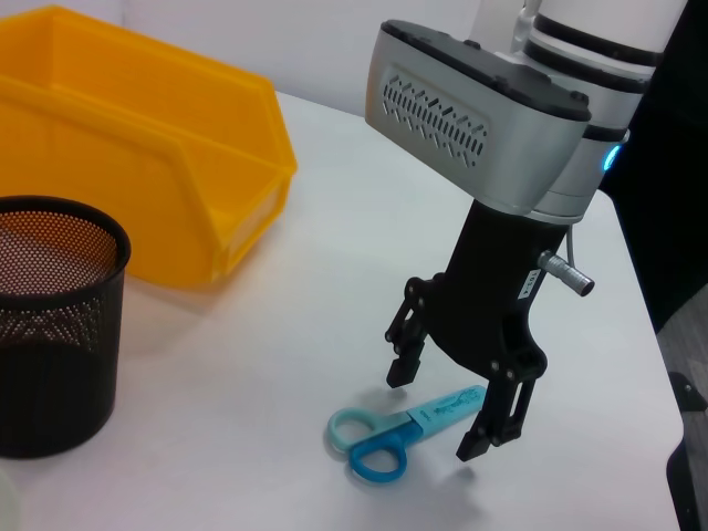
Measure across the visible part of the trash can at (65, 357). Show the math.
Actual span: about 12.5 cm
Edge pixels: (65, 200), (65, 449)
Span in pixels = 449 - 200 = 249 px
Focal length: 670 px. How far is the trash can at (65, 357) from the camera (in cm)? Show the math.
Depth = focal length * actual span / span in pixels = 670 * 12.5 / 249 = 33.6 cm
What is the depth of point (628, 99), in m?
0.28
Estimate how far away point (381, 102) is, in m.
0.31
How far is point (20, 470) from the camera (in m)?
0.33
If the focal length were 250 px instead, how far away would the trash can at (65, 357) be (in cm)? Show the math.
Depth = focal length * actual span / span in pixels = 250 * 12.5 / 249 = 12.6 cm
